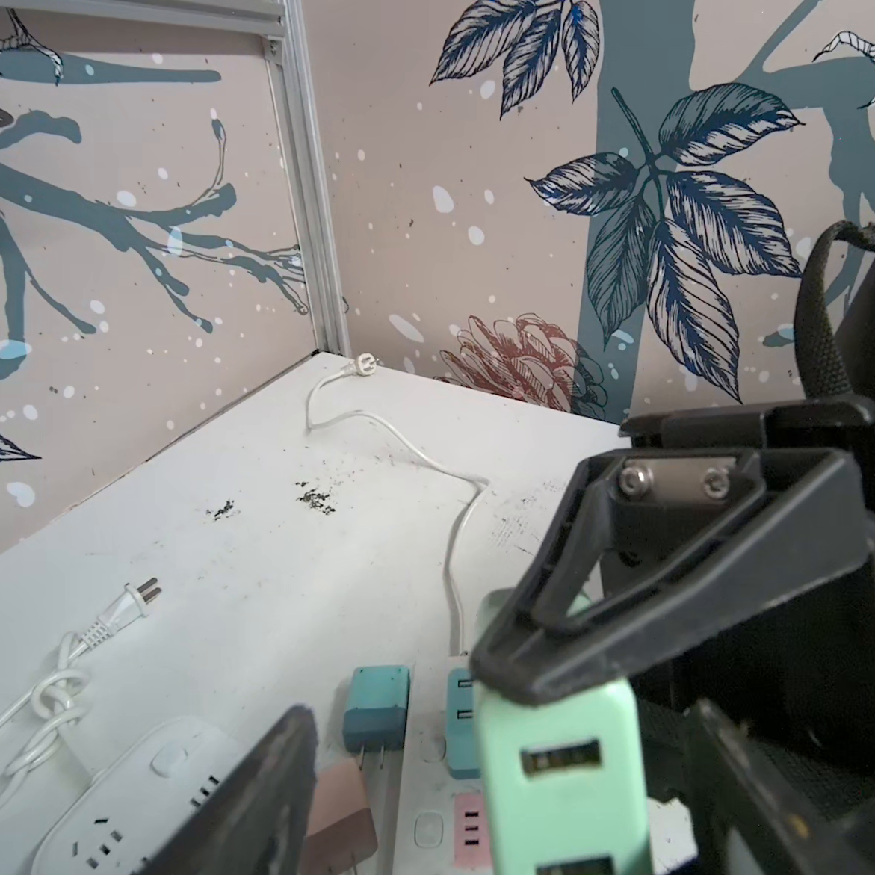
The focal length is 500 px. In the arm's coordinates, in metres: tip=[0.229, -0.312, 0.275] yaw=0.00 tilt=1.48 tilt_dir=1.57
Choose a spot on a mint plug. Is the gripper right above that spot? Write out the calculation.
Mint plug: pixel (559, 783)
Where the gripper would land: (493, 728)
Offset right in the picture ≈ 0.010 m
Offset up in the picture ≈ -0.014 m
Picture right, in the arm's axes = (cos(yaw), sin(yaw)) = (cos(0.00), sin(0.00)) = (1.000, 0.000)
Picture up, in the arm's axes = (-sin(yaw), cos(yaw)) = (0.000, 1.000)
Move = offset right × picture right + offset up × picture up = 0.010 × (1.000, 0.000) + (-0.014) × (0.000, 1.000) = (0.010, -0.014) m
Target = tip + move = (0.229, -0.312) + (0.010, -0.014) = (0.239, -0.326) m
Length of the move = √(0.010² + (-0.014)²) = 0.017 m
Lined up (within 0.02 m)? 0.017 < 0.02, so yes
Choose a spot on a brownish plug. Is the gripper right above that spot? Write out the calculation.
Brownish plug: pixel (338, 823)
Where the gripper would land: (493, 728)
Offset right in the picture ≈ -0.087 m
Offset up in the picture ≈ 0.083 m, ignoring height (the point only appears below the landing spot because of the viewpoint)
Picture right, in the arm's axes = (cos(yaw), sin(yaw)) = (cos(0.00), sin(0.00)) = (1.000, 0.000)
Picture up, in the arm's axes = (-sin(yaw), cos(yaw)) = (0.000, 1.000)
Move = offset right × picture right + offset up × picture up = -0.087 × (1.000, 0.000) + 0.083 × (0.000, 1.000) = (-0.087, 0.083) m
Target = tip + move = (0.229, -0.312) + (-0.087, 0.083) = (0.142, -0.229) m
Length of the move = √((-0.087)² + 0.083²) = 0.120 m
Lined up (within 0.02 m)? 0.120 ≥ 0.02, so no
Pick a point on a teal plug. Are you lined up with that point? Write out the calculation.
Teal plug: pixel (378, 703)
Where the gripper would land: (493, 728)
Offset right in the picture ≈ -0.076 m
Offset up in the picture ≈ 0.149 m
Picture right, in the arm's axes = (cos(yaw), sin(yaw)) = (cos(0.00), sin(0.00)) = (1.000, 0.000)
Picture up, in the arm's axes = (-sin(yaw), cos(yaw)) = (0.000, 1.000)
Move = offset right × picture right + offset up × picture up = -0.076 × (1.000, 0.000) + 0.149 × (0.000, 1.000) = (-0.076, 0.149) m
Target = tip + move = (0.229, -0.312) + (-0.076, 0.149) = (0.153, -0.163) m
Length of the move = √((-0.076)² + 0.149²) = 0.167 m
Lined up (within 0.02 m)? 0.167 ≥ 0.02, so no
